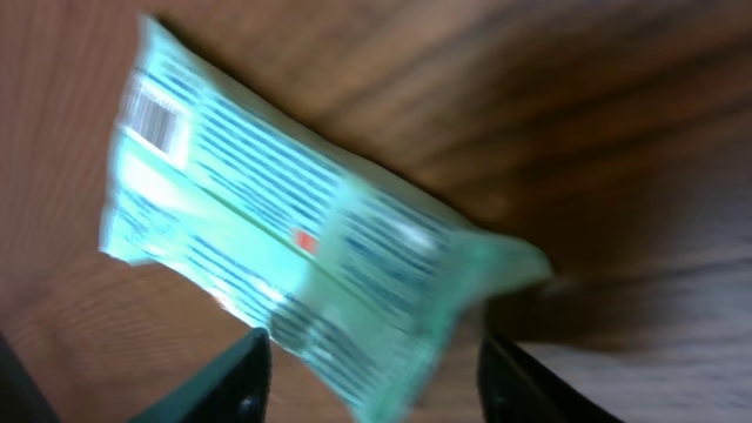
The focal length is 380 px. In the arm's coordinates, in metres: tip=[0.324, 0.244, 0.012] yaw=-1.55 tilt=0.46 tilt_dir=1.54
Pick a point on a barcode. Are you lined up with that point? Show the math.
Barcode: pixel (153, 118)
Spot straight below the gripper: (390, 323)
Offset right in the picture ≈ -0.080 m
Offset up in the picture ≈ 0.050 m
Picture right, in the arm's axes = (cos(yaw), sin(yaw)) = (cos(-1.55), sin(-1.55)) = (0.021, -1.000)
Picture up, in the arm's axes = (-sin(yaw), cos(yaw)) = (1.000, 0.021)
Move = offset right × picture right + offset up × picture up = -0.080 × (0.021, -1.000) + 0.050 × (1.000, 0.021) = (0.048, 0.081) m
New position = tip + move = (0.324, 0.244) + (0.048, 0.081) = (0.372, 0.325) m
Length of the move = √(0.048² + 0.081²) = 0.094 m
Lined up (within 0.02 m)? 0.094 ≥ 0.02, so no
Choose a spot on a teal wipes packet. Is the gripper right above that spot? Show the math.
Teal wipes packet: pixel (327, 252)
Spot straight below the gripper: (390, 323)
Offset right in the picture ≈ -0.019 m
Offset up in the picture ≈ 0.018 m
Picture right, in the arm's axes = (cos(yaw), sin(yaw)) = (cos(-1.55), sin(-1.55)) = (0.021, -1.000)
Picture up, in the arm's axes = (-sin(yaw), cos(yaw)) = (1.000, 0.021)
Move = offset right × picture right + offset up × picture up = -0.019 × (0.021, -1.000) + 0.018 × (1.000, 0.021) = (0.018, 0.019) m
New position = tip + move = (0.324, 0.244) + (0.018, 0.019) = (0.342, 0.263) m
Length of the move = √(0.018² + 0.019²) = 0.026 m
Lined up (within 0.02 m)? 0.026 ≥ 0.02, so no
